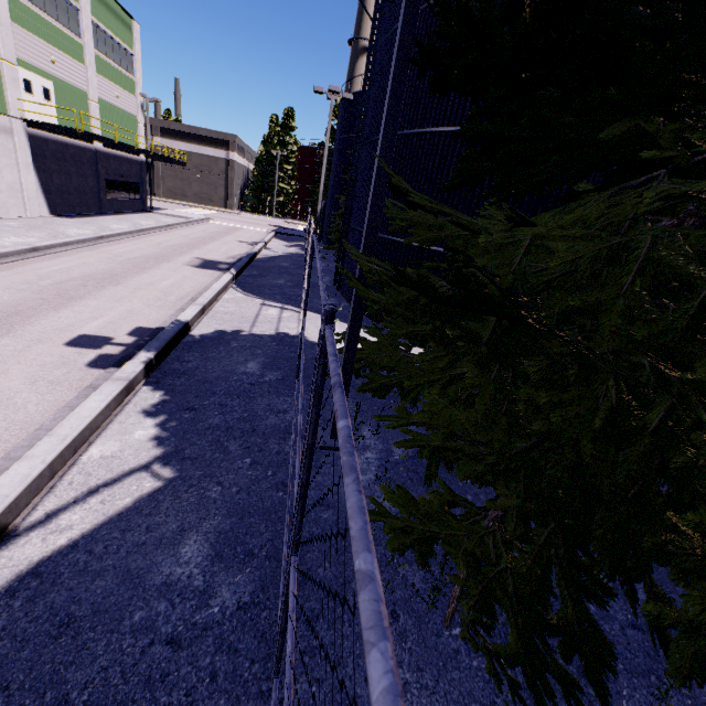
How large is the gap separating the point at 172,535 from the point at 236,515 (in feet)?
2.28

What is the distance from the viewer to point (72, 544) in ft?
12.6

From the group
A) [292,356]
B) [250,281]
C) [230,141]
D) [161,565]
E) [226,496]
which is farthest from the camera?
[230,141]

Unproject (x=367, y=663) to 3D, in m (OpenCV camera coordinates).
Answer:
(0.02, 0.41, 0.46)

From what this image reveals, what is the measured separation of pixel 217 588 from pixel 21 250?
16.3m

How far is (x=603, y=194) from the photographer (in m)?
4.29

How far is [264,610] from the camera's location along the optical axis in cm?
335

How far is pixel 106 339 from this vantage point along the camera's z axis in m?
8.27

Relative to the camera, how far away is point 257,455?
17.5 feet

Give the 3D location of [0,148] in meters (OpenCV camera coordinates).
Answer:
(-18.42, -10.70, 18.45)

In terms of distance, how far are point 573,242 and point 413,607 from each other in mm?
4023

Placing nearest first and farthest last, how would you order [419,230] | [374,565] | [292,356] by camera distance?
[374,565] → [419,230] → [292,356]

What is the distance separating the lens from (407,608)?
3.60 meters

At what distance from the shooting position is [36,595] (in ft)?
10.8

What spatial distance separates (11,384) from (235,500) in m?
4.86

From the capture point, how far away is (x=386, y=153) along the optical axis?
4289mm

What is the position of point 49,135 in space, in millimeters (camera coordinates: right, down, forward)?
(-18712, -13414, 21734)

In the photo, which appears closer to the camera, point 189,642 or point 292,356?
point 189,642

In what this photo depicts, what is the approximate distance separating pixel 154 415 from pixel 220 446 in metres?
1.53

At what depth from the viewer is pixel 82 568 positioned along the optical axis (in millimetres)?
3521

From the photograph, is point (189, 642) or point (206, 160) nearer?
point (189, 642)

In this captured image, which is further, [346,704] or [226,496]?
[226,496]

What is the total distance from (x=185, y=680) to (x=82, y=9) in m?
36.4
